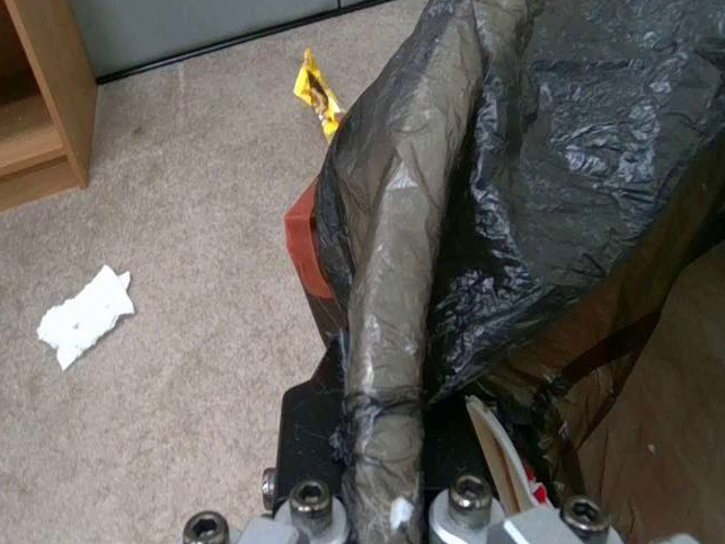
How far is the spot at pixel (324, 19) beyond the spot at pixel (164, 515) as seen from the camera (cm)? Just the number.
67.1
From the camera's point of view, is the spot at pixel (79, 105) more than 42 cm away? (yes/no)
Yes
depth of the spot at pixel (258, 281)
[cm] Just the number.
80.8
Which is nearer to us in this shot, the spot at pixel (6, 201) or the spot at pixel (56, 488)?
spot at pixel (56, 488)
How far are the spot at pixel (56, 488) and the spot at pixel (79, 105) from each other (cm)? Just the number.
62.8
